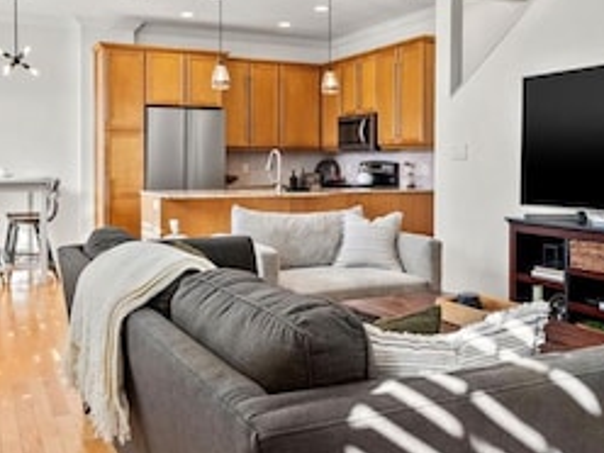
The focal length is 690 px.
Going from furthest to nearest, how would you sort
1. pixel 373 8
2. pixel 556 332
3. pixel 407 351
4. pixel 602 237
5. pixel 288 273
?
1. pixel 373 8
2. pixel 288 273
3. pixel 602 237
4. pixel 556 332
5. pixel 407 351

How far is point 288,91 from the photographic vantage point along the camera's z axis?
8.04m

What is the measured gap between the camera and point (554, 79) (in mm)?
4099

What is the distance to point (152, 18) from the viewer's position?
287 inches

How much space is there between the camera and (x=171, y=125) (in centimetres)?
721

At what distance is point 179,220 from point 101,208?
72.8 inches

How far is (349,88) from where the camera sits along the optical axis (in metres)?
7.78

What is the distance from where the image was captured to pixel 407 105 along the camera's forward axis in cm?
690

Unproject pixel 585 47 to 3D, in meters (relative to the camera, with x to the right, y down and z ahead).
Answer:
(1.69, -1.08, 4.08)

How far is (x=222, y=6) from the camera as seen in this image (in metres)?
6.71

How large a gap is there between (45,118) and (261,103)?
2.39 m

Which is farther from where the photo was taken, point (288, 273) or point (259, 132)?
point (259, 132)

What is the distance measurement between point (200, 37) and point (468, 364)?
7110 mm

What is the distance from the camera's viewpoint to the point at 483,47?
224 inches

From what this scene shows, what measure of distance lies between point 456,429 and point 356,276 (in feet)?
9.94

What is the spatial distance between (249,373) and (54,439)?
1.89 metres

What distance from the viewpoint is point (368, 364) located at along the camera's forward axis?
1.40 metres

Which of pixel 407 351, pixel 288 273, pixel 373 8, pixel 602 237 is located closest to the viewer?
pixel 407 351

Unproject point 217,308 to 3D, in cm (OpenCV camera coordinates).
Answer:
(-19, 18, 160)

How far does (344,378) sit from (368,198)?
4.97m

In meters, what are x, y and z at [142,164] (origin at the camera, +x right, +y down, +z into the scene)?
(-1.68, -0.67, 7.20)

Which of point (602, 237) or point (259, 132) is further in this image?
point (259, 132)
